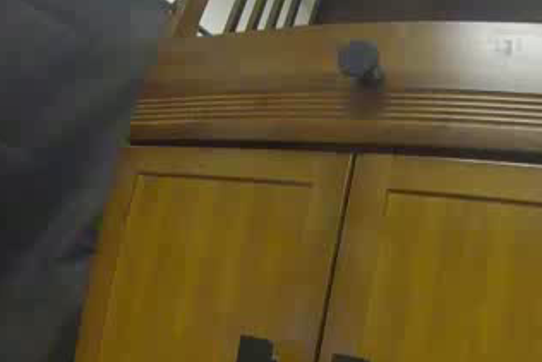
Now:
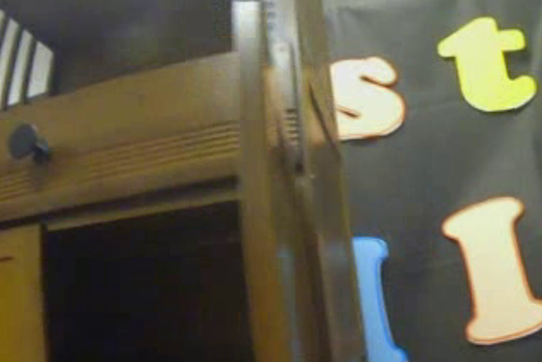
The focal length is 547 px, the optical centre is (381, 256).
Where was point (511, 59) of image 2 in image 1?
out of view
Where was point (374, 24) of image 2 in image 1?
out of view
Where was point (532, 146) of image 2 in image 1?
out of view
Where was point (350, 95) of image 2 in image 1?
out of view
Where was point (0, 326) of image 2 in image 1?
[269, 259]
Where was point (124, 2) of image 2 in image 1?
out of view
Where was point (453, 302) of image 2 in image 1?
out of view
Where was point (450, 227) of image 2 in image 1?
out of view
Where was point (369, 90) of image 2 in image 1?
out of view
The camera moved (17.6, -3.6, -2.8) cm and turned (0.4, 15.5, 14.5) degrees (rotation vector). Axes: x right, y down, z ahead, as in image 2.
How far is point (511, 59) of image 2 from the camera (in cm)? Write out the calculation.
Match in image 1: out of view, so can't triangulate
Depth ≈ 114.8 cm
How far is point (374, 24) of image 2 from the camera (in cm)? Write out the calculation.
Match in image 1: out of view, so can't triangulate
Depth ≈ 125.1 cm
